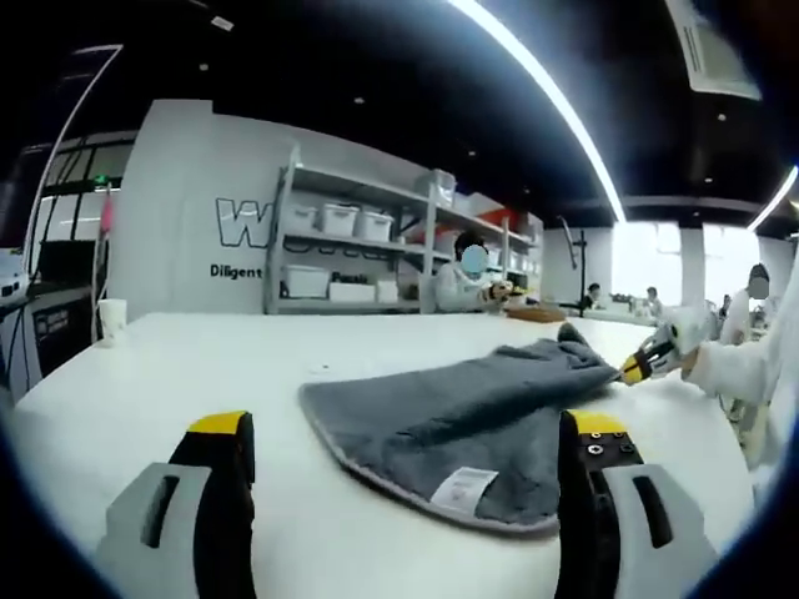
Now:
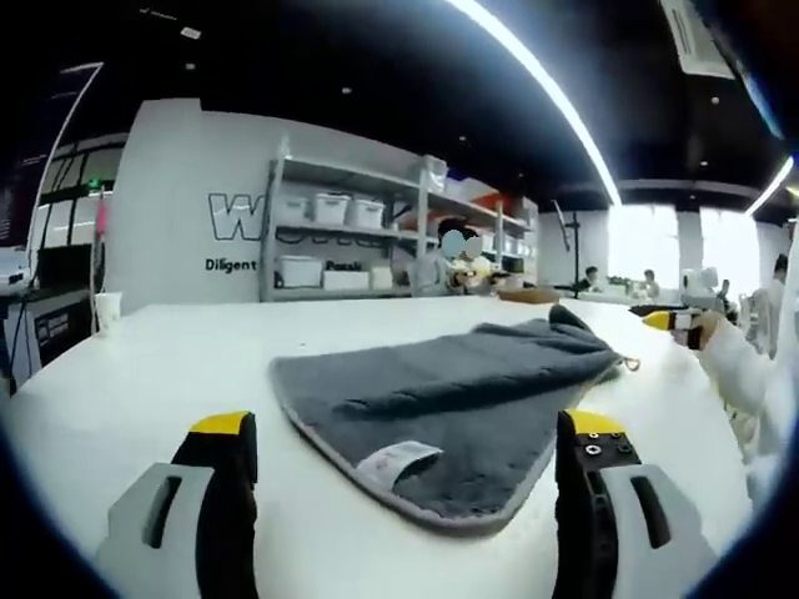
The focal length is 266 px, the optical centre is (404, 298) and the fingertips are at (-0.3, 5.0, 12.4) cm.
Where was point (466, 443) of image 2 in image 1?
[496, 462]
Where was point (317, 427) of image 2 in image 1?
[367, 463]
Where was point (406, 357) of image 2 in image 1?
[435, 382]
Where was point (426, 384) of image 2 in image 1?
[457, 409]
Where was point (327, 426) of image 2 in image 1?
[377, 461]
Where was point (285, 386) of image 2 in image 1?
[319, 415]
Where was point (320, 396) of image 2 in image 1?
[359, 426]
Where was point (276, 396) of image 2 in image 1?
[310, 425]
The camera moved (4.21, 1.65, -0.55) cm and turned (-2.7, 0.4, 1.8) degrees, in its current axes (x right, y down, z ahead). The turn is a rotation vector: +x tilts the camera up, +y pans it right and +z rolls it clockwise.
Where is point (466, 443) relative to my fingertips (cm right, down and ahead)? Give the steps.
Match in image 1: (496, 462)
Lens distortion: too large to triangulate
Estimated depth ≈ 16.8 cm
Right of the camera ≈ 4.5 cm
Down from the camera ≈ 10.5 cm
From the fingertips = (right, down, depth) − fingertips = (4.5, 10.5, 16.8) − (-0.3, 5.0, 12.4) = (4.8, 5.5, 4.4) cm
Between the fingers? no
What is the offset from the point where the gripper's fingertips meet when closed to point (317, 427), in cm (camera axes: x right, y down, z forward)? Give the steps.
Match in image 1: (367, 463)
Lens distortion: too large to triangulate
Estimated depth ≈ 17.9 cm
Right of the camera ≈ -6.6 cm
Down from the camera ≈ 9.9 cm
From the fingertips = (right, down, depth) − fingertips = (-6.6, 9.9, 17.9) − (-0.3, 5.0, 12.4) = (-6.3, 4.9, 5.5) cm
Between the fingers? no
